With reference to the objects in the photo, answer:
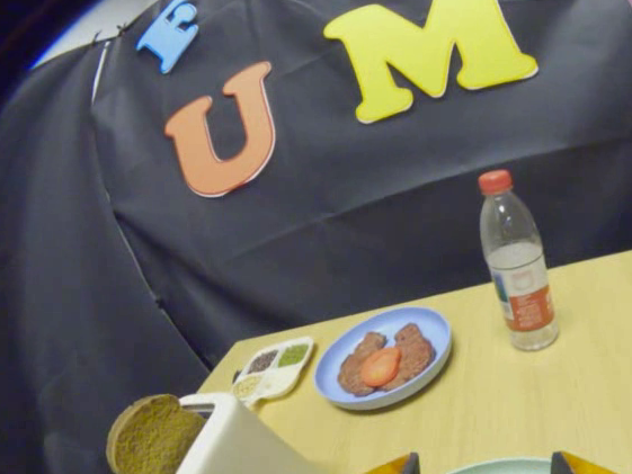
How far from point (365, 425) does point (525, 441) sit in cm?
19.4

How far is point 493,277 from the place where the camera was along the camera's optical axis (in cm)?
35.1

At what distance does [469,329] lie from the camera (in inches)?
17.91

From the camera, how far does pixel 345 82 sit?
700mm

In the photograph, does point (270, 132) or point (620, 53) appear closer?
point (620, 53)

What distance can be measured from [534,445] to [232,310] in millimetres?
830

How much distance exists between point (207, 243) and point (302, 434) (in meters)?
0.62

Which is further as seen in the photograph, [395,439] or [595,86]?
[595,86]

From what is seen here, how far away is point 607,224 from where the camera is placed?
0.54m

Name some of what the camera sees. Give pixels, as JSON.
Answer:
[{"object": "water bottle", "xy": [518, 266]}]

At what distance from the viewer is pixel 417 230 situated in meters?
0.71

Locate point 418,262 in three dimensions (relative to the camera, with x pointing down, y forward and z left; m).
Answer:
(0.062, 0.727, -0.212)

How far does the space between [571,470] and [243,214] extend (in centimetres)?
83.5

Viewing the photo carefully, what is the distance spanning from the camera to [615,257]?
17.24 inches

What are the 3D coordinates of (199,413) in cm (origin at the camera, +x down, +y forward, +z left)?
(16.3, 28.2, 12.5)

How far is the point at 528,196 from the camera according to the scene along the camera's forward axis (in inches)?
23.56

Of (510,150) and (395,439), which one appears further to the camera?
(510,150)

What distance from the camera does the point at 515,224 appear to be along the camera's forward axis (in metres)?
0.32
